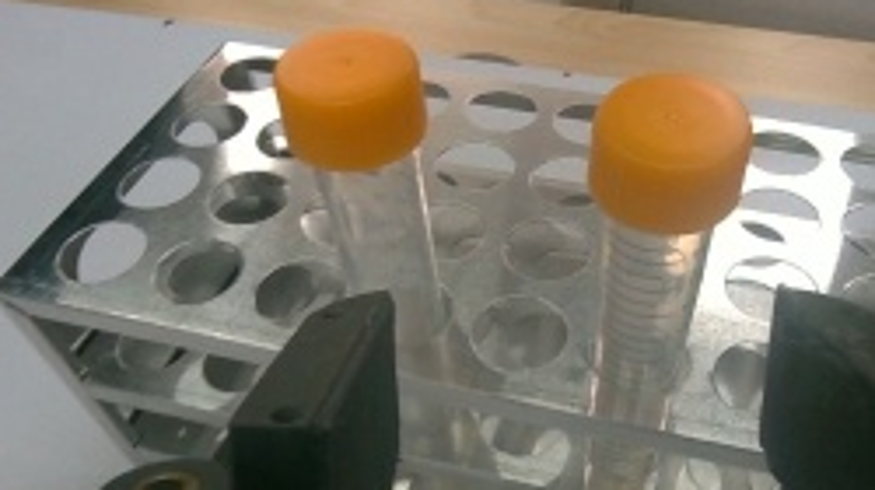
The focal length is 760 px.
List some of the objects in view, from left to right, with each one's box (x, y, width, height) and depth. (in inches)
1. orange-capped plastic tube: [273, 28, 154, 144], 4.0 in
2. orange-capped plastic tube: [588, 74, 164, 160], 3.7 in

